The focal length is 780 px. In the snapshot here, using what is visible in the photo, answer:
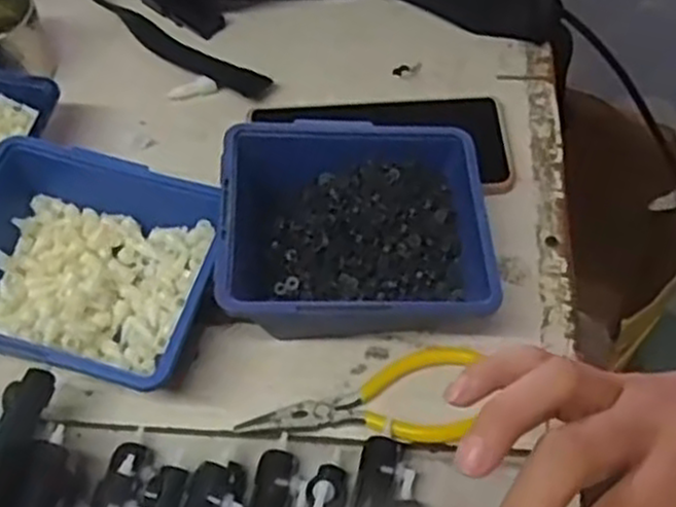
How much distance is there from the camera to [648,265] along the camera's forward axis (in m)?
0.950

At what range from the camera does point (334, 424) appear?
399 mm

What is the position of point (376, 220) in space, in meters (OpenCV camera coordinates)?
(0.021, -0.018, 0.434)

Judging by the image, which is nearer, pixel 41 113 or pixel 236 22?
pixel 41 113

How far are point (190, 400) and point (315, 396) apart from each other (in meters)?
0.066

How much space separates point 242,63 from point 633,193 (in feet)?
1.919

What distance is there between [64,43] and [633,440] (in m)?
0.488

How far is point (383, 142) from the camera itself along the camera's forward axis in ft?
1.445

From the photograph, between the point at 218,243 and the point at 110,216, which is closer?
the point at 218,243

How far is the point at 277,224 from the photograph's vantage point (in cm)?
43.9

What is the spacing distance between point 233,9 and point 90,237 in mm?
223

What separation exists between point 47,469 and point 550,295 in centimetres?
27.2

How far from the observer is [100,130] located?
0.525m

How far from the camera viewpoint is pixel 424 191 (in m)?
0.439

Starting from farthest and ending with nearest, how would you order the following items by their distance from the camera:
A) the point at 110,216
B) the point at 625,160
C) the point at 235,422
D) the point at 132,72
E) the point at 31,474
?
the point at 625,160, the point at 132,72, the point at 110,216, the point at 235,422, the point at 31,474

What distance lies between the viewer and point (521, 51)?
0.538m

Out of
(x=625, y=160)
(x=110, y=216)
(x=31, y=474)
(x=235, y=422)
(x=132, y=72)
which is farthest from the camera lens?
(x=625, y=160)

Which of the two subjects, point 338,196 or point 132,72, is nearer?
point 338,196

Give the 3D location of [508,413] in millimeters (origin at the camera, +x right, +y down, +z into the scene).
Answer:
(53, 50, 247)

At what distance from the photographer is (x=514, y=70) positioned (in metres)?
0.533

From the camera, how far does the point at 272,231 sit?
0.438 meters

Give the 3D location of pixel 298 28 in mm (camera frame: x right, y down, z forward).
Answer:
(-28, -162, 559)

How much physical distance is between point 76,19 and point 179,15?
90 mm
